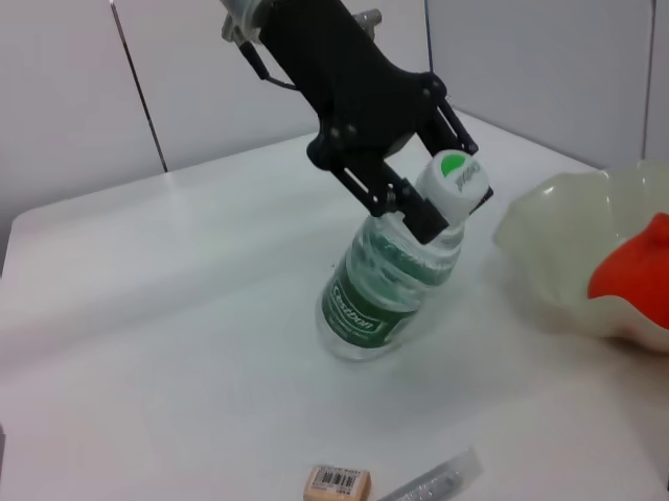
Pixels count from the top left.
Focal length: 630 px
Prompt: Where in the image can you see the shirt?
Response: not in view

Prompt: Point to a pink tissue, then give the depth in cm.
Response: no pink tissue in this image

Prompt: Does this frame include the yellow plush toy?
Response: no

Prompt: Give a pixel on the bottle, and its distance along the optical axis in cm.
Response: 385,299, 38.3 centimeters

